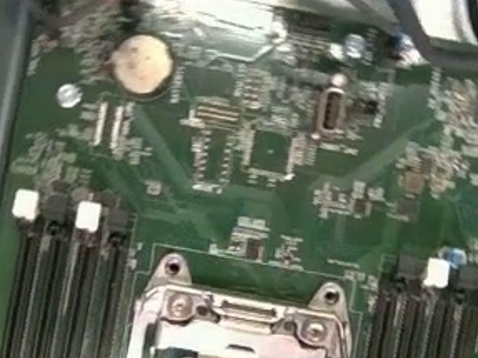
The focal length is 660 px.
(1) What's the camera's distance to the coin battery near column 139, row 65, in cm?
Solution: 22.3 centimeters
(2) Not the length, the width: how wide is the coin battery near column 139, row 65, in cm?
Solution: 2.1 centimeters
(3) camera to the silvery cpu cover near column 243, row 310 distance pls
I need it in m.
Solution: 0.223 meters
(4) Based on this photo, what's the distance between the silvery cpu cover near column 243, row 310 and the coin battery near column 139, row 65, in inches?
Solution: 3.5 inches
